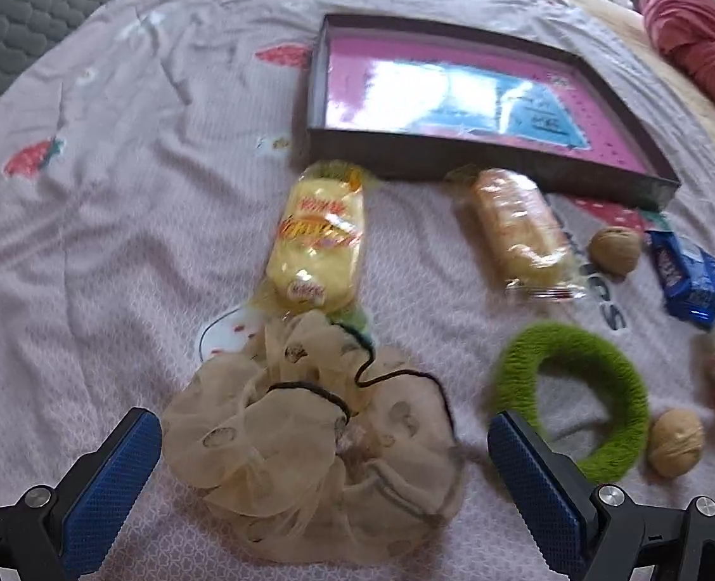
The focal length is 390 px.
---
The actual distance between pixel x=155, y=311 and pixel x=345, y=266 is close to 3.6 inches.
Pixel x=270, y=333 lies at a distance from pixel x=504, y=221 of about 5.3 inches.
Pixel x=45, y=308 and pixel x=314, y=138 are 7.1 inches apart.
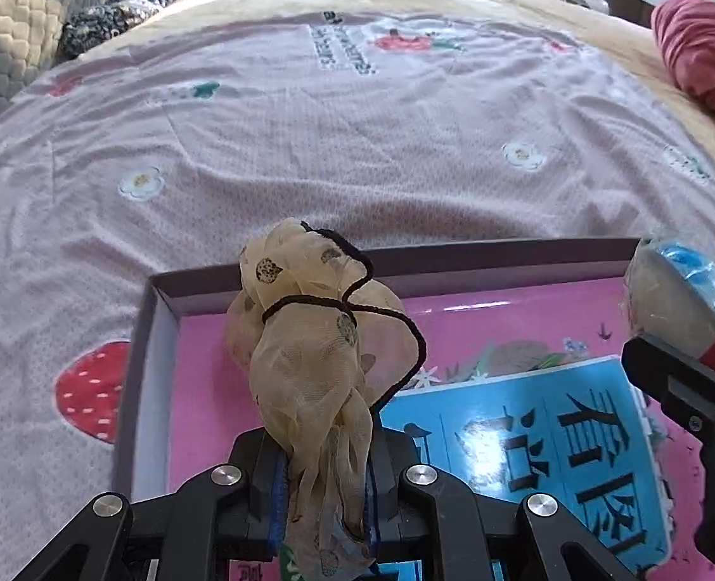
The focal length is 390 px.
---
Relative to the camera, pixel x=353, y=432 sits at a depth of 3.5 inches.
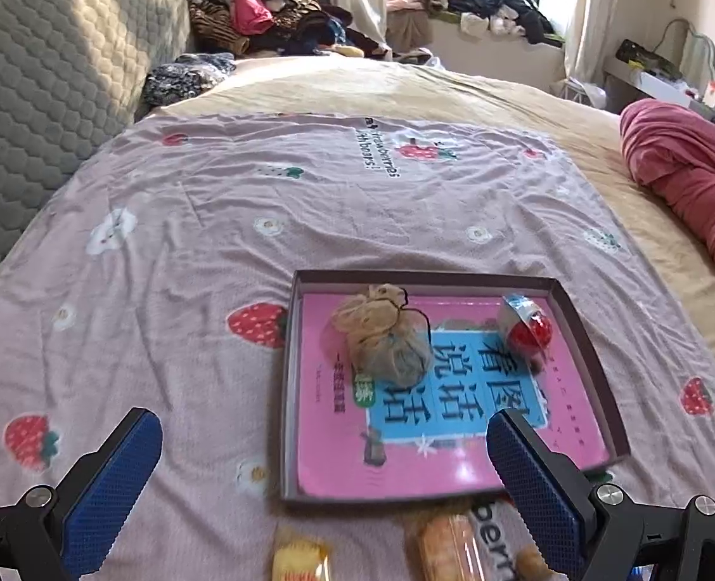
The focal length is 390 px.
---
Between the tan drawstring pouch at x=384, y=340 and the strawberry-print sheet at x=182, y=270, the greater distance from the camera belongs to the strawberry-print sheet.
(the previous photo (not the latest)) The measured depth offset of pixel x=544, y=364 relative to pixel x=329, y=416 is 3.4 inches.
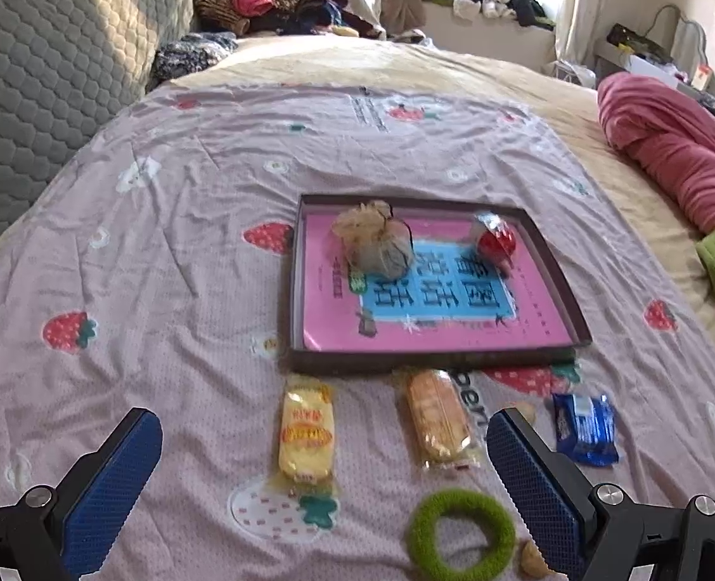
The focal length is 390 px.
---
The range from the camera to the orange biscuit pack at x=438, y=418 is 11.4 inches.
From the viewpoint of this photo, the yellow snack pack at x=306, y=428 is 10.7 inches away.
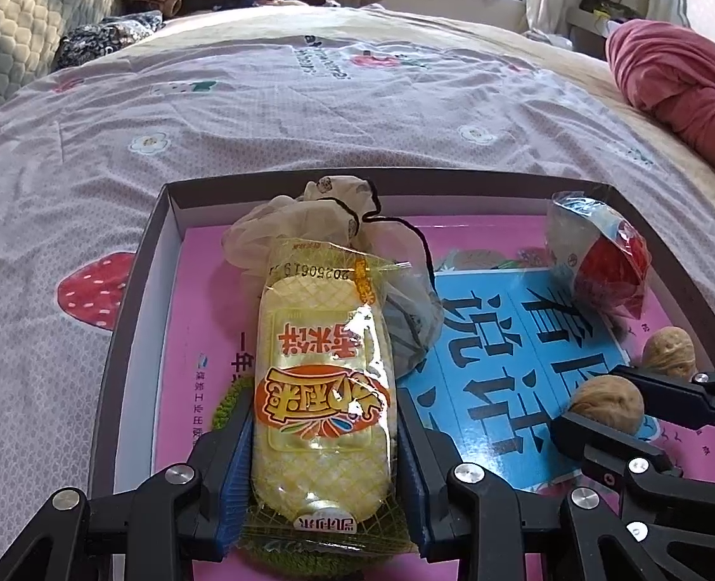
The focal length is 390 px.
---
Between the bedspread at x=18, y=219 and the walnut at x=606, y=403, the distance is 14.3 inches.
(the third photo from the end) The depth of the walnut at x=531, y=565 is 8.3 inches.
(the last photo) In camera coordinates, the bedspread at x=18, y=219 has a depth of 7.9 inches.
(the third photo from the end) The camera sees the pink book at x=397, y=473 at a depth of 11.1 inches.
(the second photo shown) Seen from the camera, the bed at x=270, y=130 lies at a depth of 10.5 inches.
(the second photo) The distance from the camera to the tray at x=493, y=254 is 7.3 inches.
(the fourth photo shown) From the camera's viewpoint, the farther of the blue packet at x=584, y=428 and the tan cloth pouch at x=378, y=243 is the tan cloth pouch.
